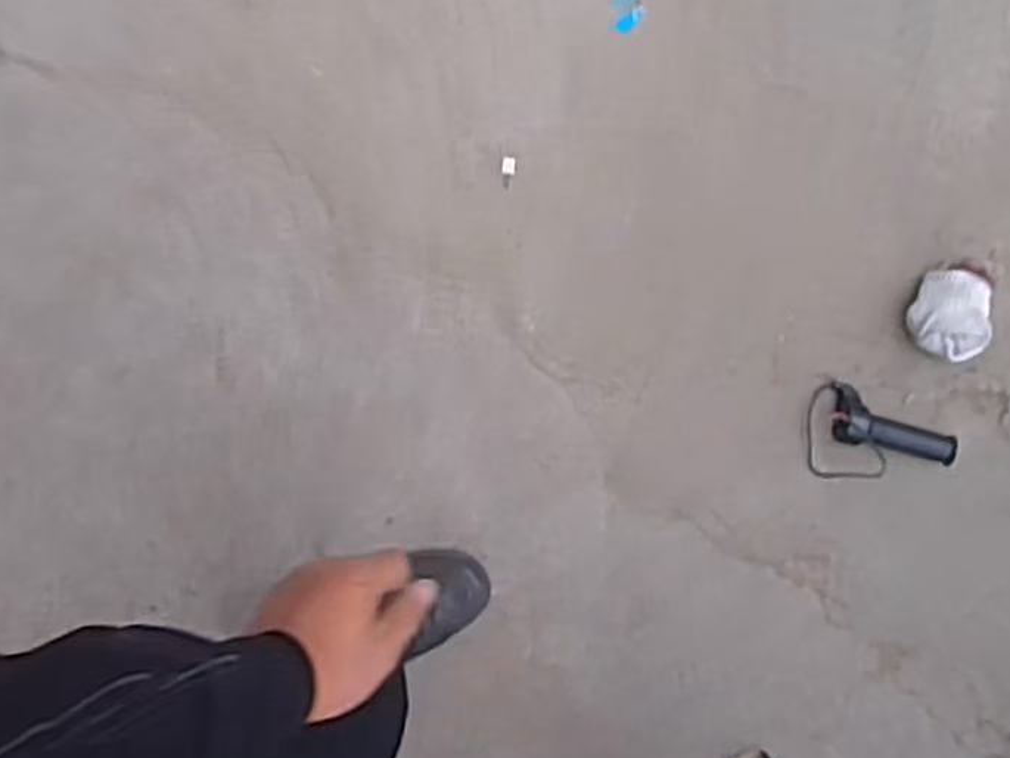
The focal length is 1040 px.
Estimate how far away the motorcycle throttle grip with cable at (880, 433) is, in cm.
116.9
